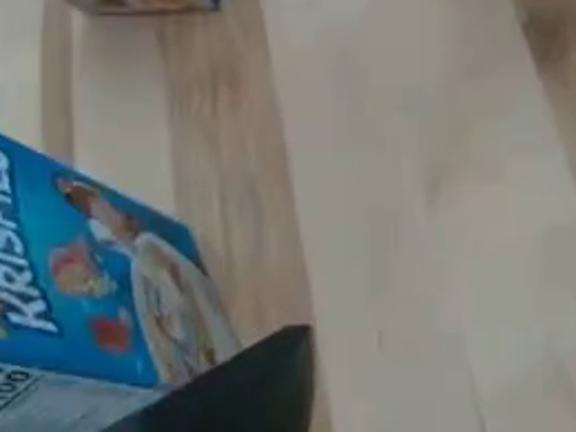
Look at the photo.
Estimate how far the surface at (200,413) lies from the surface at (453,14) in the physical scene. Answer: about 18.7 cm
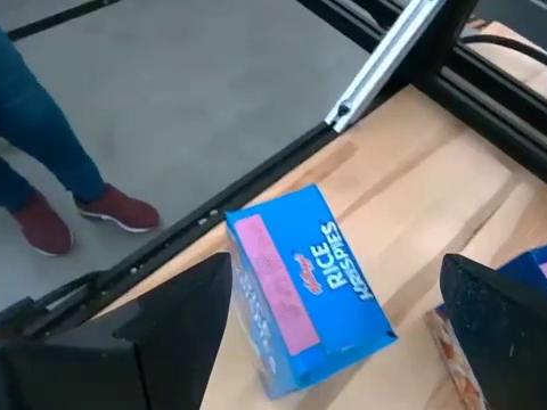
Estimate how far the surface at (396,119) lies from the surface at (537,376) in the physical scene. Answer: about 30.1 cm
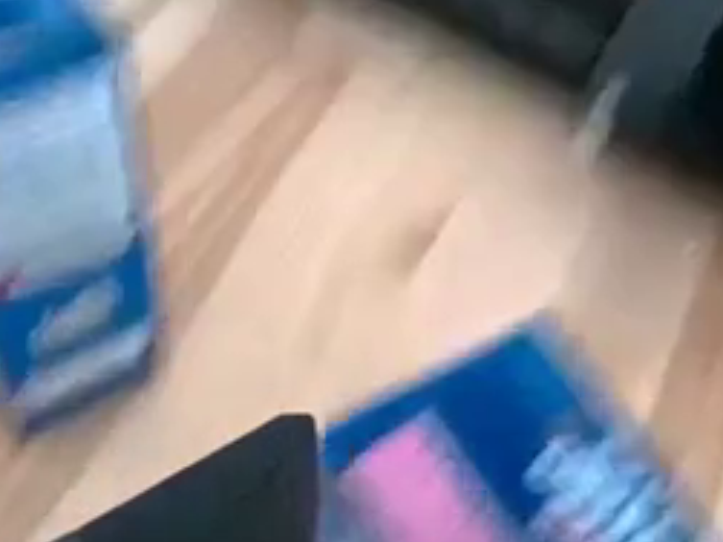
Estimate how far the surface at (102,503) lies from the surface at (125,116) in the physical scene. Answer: about 11.1 cm
